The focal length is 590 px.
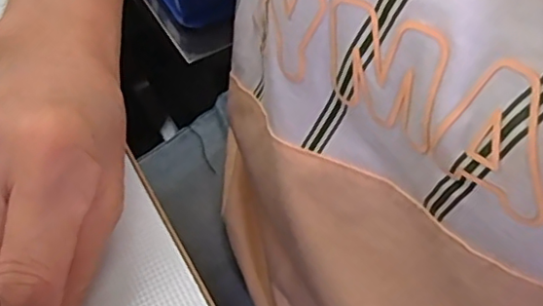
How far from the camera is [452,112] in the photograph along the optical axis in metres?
0.18

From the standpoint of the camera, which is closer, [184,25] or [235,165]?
[235,165]

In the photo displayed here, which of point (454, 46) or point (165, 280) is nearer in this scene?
point (454, 46)

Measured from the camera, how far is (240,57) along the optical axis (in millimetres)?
301

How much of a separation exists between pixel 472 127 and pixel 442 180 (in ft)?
0.09

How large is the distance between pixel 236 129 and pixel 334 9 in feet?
0.40

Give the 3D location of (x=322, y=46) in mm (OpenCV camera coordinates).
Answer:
(18, -40, 219)

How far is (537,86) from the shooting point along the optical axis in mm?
162

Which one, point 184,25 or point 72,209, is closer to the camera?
point 72,209

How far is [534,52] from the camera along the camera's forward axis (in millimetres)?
165

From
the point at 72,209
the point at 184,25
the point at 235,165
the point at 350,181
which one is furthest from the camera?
the point at 184,25

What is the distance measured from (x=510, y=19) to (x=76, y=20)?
0.476 feet

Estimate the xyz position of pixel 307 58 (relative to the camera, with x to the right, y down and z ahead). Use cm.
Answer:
(1.3, -3.6, 22.7)

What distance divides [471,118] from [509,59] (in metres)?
0.02

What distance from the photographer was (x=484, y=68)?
17.5cm

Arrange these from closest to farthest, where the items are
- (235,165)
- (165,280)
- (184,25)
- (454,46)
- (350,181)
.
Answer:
(454,46)
(165,280)
(350,181)
(235,165)
(184,25)

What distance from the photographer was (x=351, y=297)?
0.908 ft

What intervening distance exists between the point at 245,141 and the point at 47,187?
6.52 inches

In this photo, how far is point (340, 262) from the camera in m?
0.27

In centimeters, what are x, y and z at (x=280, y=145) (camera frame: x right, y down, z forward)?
(0.3, -0.3, 25.8)

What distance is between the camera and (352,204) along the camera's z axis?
0.25m

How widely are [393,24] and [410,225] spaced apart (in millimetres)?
84

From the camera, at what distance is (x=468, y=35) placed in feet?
0.58
